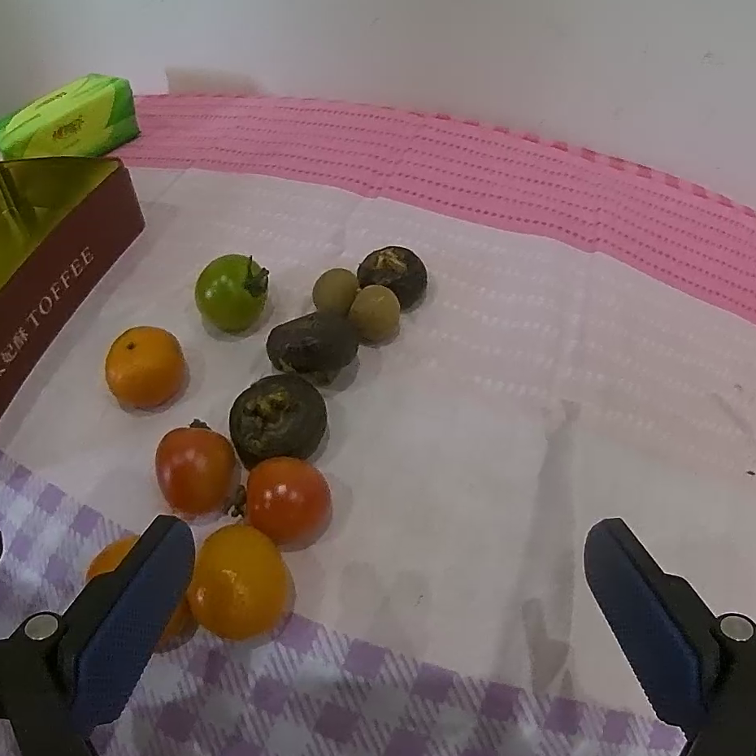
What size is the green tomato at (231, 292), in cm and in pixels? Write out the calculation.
True size ~ 4.0 cm
Edge pixels: (231, 254), (231, 335)
Size in pixels = 335 - 254 = 81 px
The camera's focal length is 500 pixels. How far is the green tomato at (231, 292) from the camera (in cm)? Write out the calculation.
Depth = focal length * true size / size in pixels = 500 * 4.0 / 81 = 24.7 cm
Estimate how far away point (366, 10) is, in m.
0.342
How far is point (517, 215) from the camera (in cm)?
31.2
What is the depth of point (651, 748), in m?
0.131
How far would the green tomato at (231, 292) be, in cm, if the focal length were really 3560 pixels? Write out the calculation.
Depth = focal length * true size / size in pixels = 3560 * 4.0 / 81 = 175.8 cm
